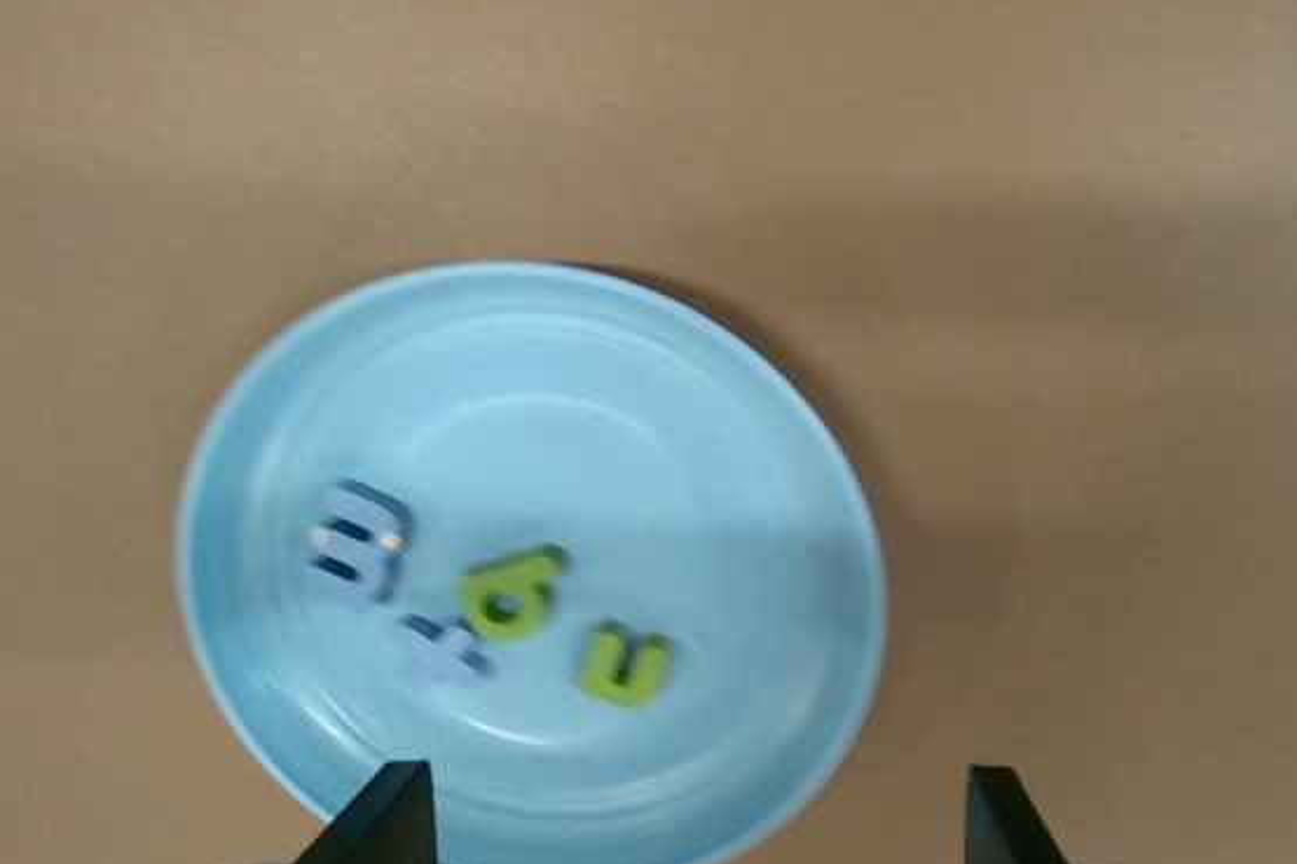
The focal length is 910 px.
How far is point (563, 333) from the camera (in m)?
0.25
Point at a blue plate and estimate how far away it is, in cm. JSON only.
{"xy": [532, 403], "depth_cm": 26.2}
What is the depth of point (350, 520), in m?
0.27
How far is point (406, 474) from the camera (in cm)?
26.8
